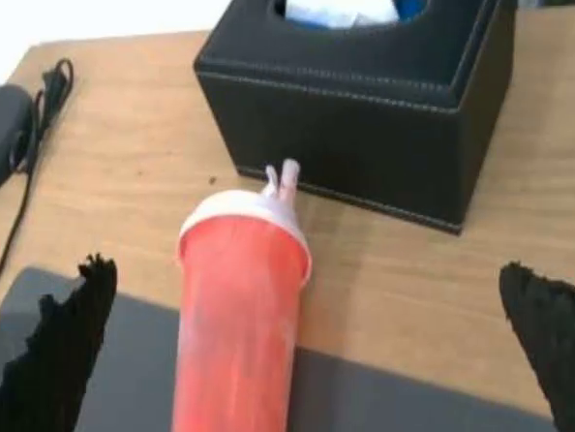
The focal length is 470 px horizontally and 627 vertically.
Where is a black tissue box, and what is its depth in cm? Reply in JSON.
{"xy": [383, 110], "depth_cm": 28.9}
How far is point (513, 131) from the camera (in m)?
0.350
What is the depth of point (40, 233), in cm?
48.3
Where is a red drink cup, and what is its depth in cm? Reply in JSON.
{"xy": [244, 254], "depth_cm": 28.2}
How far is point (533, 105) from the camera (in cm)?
35.5
